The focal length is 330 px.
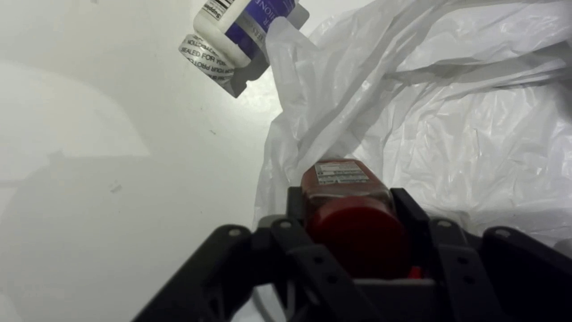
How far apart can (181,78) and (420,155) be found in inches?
7.59

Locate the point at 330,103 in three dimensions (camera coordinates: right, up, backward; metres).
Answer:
(0.029, 0.040, -0.220)

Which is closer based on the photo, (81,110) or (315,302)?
(315,302)

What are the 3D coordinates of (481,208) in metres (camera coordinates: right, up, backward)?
(0.133, -0.031, -0.225)

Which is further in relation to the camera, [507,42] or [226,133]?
[226,133]

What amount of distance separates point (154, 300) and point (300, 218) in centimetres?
6.3

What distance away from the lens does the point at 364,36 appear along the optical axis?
214 mm

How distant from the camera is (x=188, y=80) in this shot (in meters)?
0.262

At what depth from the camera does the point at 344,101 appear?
21.9cm

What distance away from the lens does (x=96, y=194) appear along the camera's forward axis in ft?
0.912

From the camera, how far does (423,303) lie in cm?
8.8

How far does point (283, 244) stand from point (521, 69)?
8.28 inches

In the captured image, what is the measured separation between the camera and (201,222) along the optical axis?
0.267 metres

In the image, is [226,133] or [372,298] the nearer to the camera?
[372,298]

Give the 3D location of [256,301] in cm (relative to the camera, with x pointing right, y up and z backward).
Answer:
(-2.5, -11.2, -26.4)

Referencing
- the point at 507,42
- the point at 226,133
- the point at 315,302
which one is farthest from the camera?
the point at 226,133

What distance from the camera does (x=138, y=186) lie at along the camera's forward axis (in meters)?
0.272

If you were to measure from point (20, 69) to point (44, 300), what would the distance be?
0.663 ft

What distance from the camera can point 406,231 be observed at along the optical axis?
14.3 centimetres

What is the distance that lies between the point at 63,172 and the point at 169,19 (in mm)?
158

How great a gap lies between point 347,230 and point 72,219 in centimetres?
25.9

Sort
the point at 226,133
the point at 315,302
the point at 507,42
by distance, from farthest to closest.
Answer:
the point at 226,133 → the point at 507,42 → the point at 315,302

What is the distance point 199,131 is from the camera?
0.863 feet
